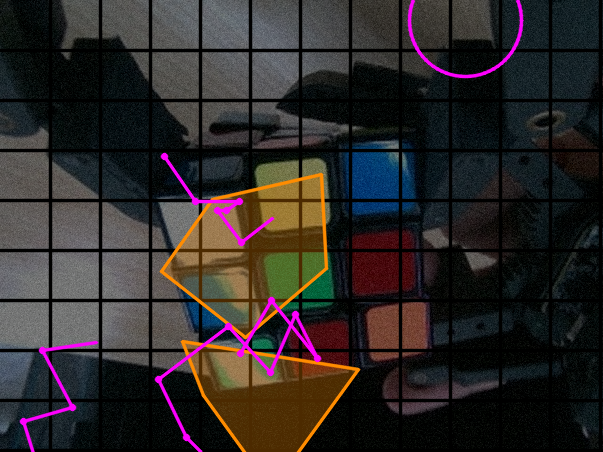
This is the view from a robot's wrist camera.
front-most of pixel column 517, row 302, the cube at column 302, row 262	the cube at column 302, row 262
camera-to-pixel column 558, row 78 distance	0.05 metres
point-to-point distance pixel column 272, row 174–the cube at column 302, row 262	0.02 metres
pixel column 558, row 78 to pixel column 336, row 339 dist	0.07 metres
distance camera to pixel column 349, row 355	0.09 metres
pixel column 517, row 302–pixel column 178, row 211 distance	0.11 metres
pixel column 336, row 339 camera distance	0.09 metres
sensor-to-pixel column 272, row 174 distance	0.08 metres
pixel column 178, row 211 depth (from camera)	0.08 metres
